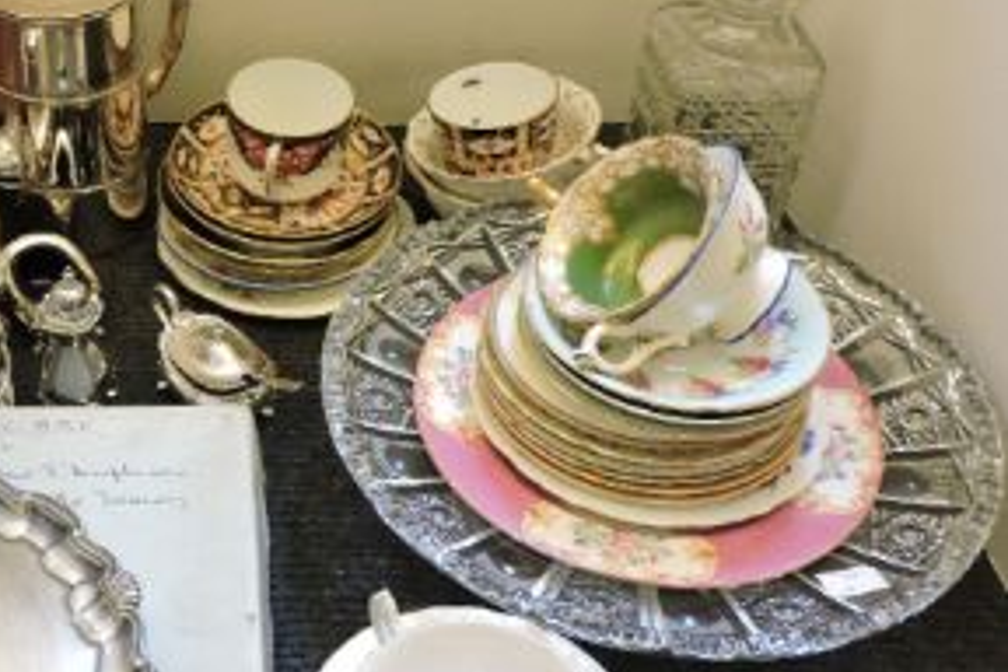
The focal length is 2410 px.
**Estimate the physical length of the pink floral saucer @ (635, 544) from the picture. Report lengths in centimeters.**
About 20.2 cm

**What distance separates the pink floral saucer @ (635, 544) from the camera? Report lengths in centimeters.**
About 108.1 cm

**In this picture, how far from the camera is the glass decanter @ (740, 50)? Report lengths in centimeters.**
About 126.1 cm

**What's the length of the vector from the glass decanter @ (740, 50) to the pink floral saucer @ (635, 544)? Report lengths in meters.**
About 0.315 m

